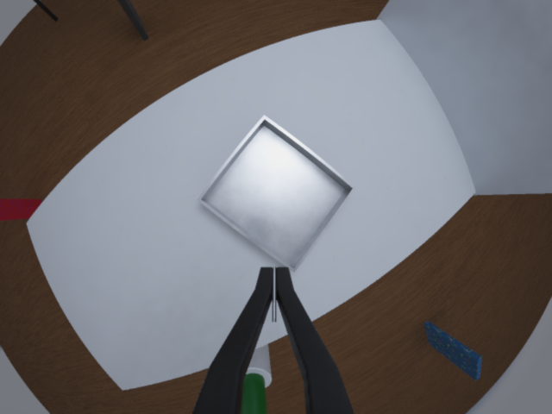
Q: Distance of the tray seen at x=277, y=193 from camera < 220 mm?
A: No
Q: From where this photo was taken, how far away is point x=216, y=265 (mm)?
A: The estimated depth of point x=216, y=265 from the camera is 439 mm.
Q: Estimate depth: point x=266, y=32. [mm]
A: From the lens, point x=266, y=32 is about 1135 mm away.
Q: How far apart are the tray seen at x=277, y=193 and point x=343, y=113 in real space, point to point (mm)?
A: Taking depth into account, the tray seen at x=277, y=193 and point x=343, y=113 are 238 mm apart.
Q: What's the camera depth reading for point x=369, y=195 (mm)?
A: Point x=369, y=195 sits 464 mm from the camera.
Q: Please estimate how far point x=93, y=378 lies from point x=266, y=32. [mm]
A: Measured in 3D, the distance from point x=93, y=378 to point x=266, y=32 is 3044 mm.
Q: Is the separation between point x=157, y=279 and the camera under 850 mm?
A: Yes
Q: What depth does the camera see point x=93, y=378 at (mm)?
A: The photo places point x=93, y=378 at a depth of 1053 mm.
